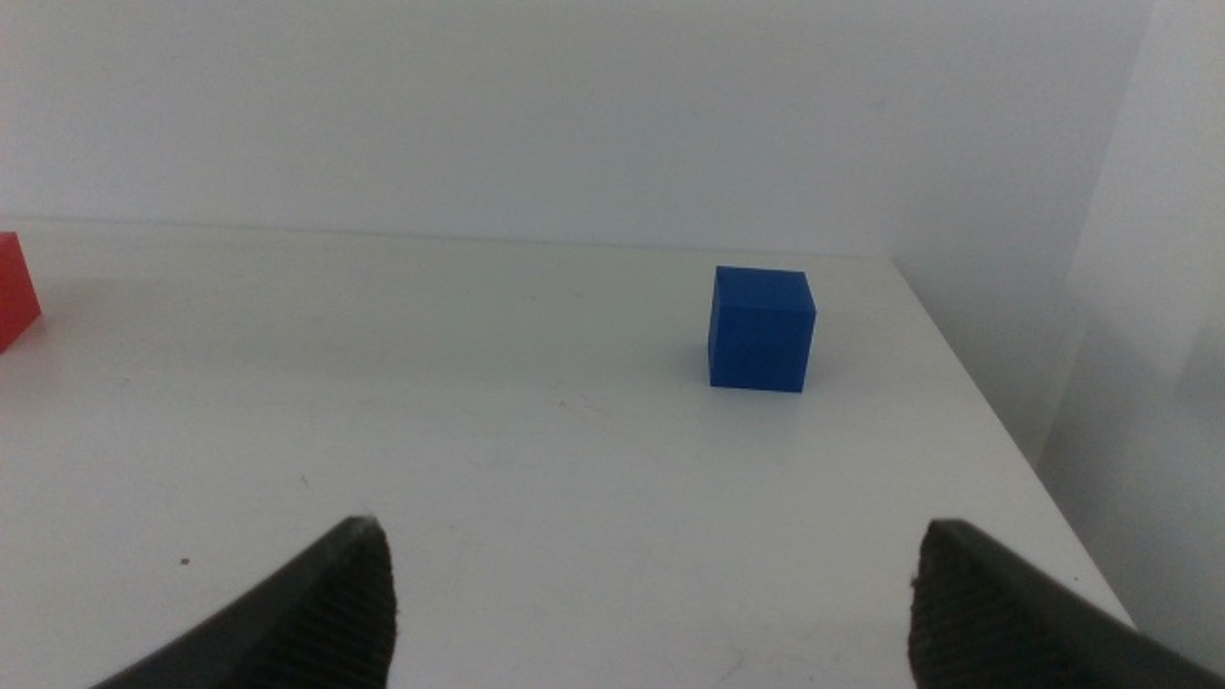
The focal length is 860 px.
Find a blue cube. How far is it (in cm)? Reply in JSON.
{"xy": [762, 309], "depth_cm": 44.5}
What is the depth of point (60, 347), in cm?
48.1
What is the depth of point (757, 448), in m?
0.422
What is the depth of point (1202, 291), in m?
0.498
